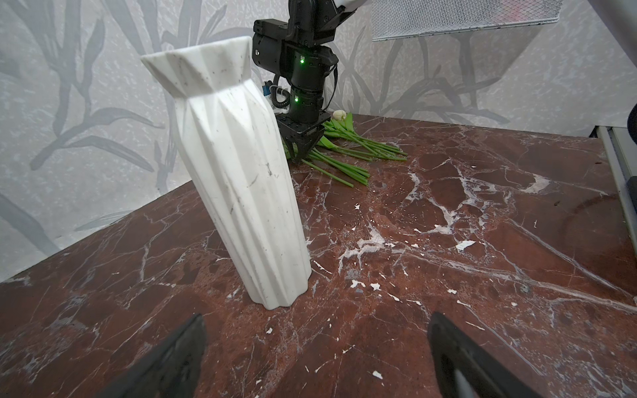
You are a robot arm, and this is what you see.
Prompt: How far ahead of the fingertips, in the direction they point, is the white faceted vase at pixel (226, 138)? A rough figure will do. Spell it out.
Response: nine centimetres

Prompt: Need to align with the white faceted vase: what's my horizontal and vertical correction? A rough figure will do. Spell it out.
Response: left: six centimetres / up: five centimetres

